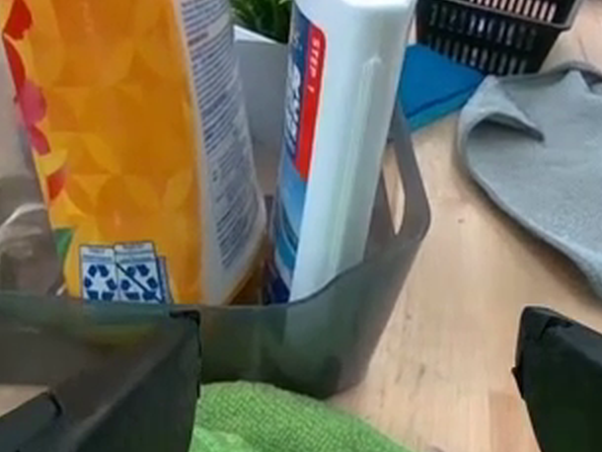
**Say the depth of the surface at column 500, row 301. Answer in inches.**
about 11.4 inches

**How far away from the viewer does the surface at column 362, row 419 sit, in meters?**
about 0.236 meters

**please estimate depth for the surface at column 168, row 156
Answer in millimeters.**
about 197 millimeters

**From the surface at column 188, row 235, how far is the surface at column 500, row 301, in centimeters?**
about 15.3 centimeters

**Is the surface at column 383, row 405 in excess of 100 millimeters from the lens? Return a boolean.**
true

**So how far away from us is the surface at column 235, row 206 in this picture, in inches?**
about 9.1 inches

